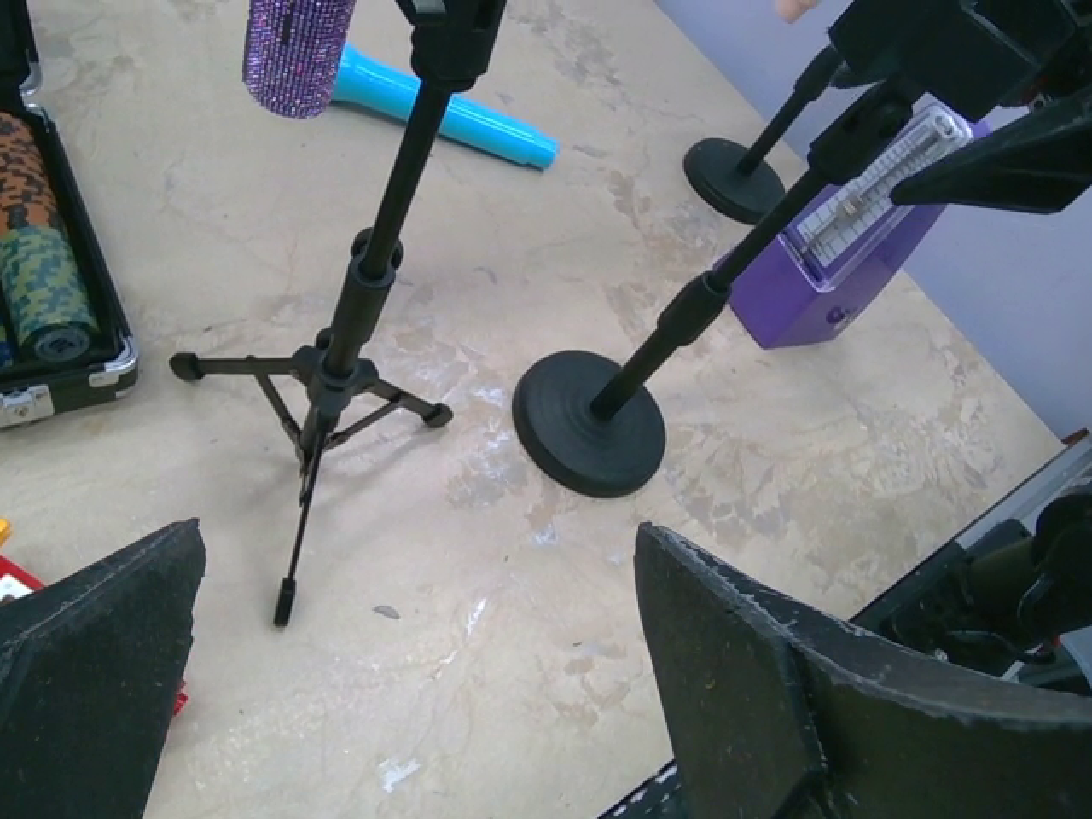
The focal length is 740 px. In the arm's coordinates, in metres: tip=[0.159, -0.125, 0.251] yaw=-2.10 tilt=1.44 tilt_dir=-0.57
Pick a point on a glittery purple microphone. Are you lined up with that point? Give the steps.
Glittery purple microphone: at (299, 52)
Where the gripper would land if lowered straight down: (277, 748)
Gap right in the picture ≈ -0.047 m (measured parallel to the ground, though from here the point appears right of the landing spot)
Gap up in the picture ≈ 0.213 m
Picture right, in the arm's axes = (cos(yaw), sin(yaw)) = (cos(-2.10), sin(-2.10)) = (-0.505, -0.863)
Picture up, in the arm's axes = (-sin(yaw), cos(yaw)) = (0.863, -0.505)
Move = gap right × picture right + gap up × picture up = -0.047 × (-0.505, -0.863) + 0.213 × (0.863, -0.505) = (0.208, -0.067) m
New position = tip + move = (0.159, -0.125) + (0.208, -0.067) = (0.367, -0.192) m
Distance to move = √(0.208² + (-0.067)²) = 0.219 m
Lined up (within 0.02 m)? 0.219 ≥ 0.02, so no
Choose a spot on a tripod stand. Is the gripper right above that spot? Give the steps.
Tripod stand: at (338, 359)
Where the gripper would land if lowered straight down: (277, 748)
Gap right in the picture ≈ -0.006 m (measured parallel to the ground, though from here the point appears right of the landing spot)
Gap up in the picture ≈ 0.143 m
Picture right, in the arm's axes = (cos(yaw), sin(yaw)) = (cos(-2.10), sin(-2.10)) = (-0.505, -0.863)
Picture up, in the arm's axes = (-sin(yaw), cos(yaw)) = (0.863, -0.505)
Move = gap right × picture right + gap up × picture up = -0.006 × (-0.505, -0.863) + 0.143 × (0.863, -0.505) = (0.126, -0.067) m
New position = tip + move = (0.159, -0.125) + (0.126, -0.067) = (0.285, -0.192) m
Distance to move = √(0.126² + (-0.067)²) = 0.143 m
Lined up (within 0.02 m)? 0.143 ≥ 0.02, so no
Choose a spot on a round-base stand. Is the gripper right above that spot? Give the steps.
Round-base stand: at (589, 427)
Where the gripper would land if lowered straight down: (277, 748)
Gap right in the picture ≈ 0.173 m
Gap up in the picture ≈ 0.203 m
Picture right, in the arm's axes = (cos(yaw), sin(yaw)) = (cos(-2.10), sin(-2.10)) = (-0.505, -0.863)
Picture up, in the arm's axes = (-sin(yaw), cos(yaw)) = (0.863, -0.505)
Move = gap right × picture right + gap up × picture up = 0.173 × (-0.505, -0.863) + 0.203 × (0.863, -0.505) = (0.088, -0.252) m
New position = tip + move = (0.159, -0.125) + (0.088, -0.252) = (0.247, -0.377) m
Distance to move = √(0.088² + (-0.252)²) = 0.267 m
Lined up (within 0.02 m)? 0.267 ≥ 0.02, so no
